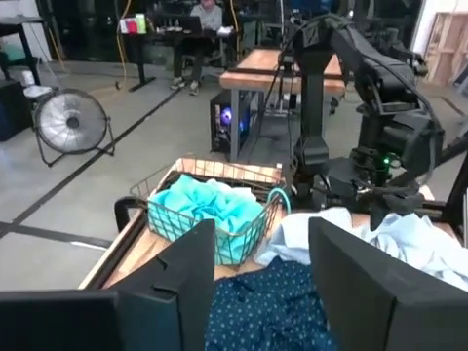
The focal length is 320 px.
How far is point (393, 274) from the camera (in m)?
0.066
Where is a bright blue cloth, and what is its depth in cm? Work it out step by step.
Position in the image: (194, 199)
Opposite edges: (156, 193), (256, 240)
Apparent size = √((256 - 156)² + (240 - 193)²) = 110 px
Real size ≈ 24.1 cm
Depth = focal length × real size / apparent size = 320 × 24.1 / 110 = 70.1 cm
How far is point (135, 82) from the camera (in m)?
5.012
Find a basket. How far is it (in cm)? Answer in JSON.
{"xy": [171, 223], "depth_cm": 68.1}
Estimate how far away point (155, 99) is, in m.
4.331
